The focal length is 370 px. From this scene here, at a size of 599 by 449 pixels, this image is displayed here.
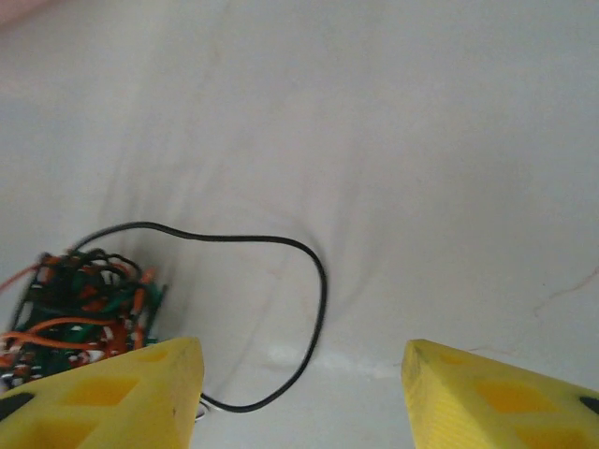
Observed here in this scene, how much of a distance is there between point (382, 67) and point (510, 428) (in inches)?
4.52

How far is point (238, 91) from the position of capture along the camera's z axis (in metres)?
0.157

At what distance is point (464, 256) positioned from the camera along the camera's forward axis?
0.416 feet

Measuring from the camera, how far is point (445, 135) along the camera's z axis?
12.5 cm

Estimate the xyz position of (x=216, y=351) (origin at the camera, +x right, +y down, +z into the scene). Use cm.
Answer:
(-4.0, 6.3, 18.1)

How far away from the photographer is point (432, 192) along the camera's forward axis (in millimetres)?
129

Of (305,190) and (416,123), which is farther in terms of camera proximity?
(305,190)

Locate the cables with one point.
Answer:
(83,303)

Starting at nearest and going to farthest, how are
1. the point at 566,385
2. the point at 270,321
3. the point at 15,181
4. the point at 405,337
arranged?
the point at 566,385 → the point at 405,337 → the point at 270,321 → the point at 15,181

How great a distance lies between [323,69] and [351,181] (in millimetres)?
44

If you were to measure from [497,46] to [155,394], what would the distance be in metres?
0.134

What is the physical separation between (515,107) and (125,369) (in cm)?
12.9

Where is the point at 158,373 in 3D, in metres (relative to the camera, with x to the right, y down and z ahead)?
(-0.027, 0.029, 0.072)

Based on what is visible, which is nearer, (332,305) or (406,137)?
(406,137)

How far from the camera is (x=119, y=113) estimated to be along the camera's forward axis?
0.189m

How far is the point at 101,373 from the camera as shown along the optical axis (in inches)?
2.85

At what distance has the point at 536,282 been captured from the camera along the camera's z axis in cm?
11.8

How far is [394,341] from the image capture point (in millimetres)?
142
